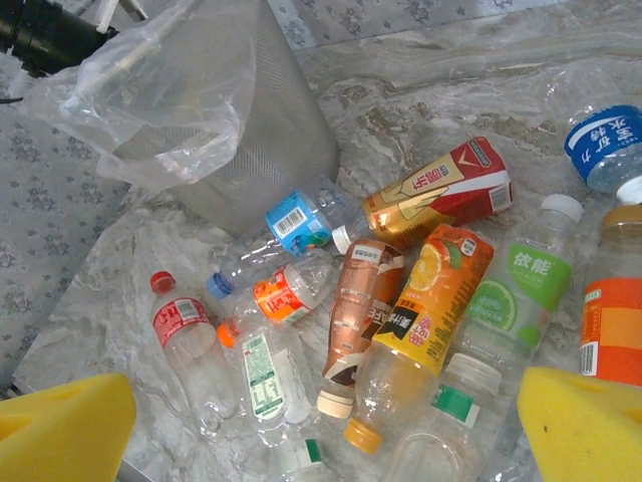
Input: Counting pixel columns from the left edge, does the blue cap at [220, 286] sit in a higher-numbered column than the white cap at [562, 207]?
Output: no
Input: If the camera pans steadily, which direction, right or left, makes the dark-blue-label bottle at [607, 141] drop out of view soonest?
Output: left
Input: If someone slid the white cap at [562, 207] farther out on the gripper's same side, would it move right or left as seen by the camera?
Output: right
Input: Dragging a cursor across the photo from the right edge to the left edge, which would it pass first, the white-and-green label at [266, 377] or the dark-blue-label bottle at [607, 141]?
Output: the dark-blue-label bottle
Input: Which way should the blue cap at [220, 286] slide to get closer to the centre of the photo, right or left?
Output: right
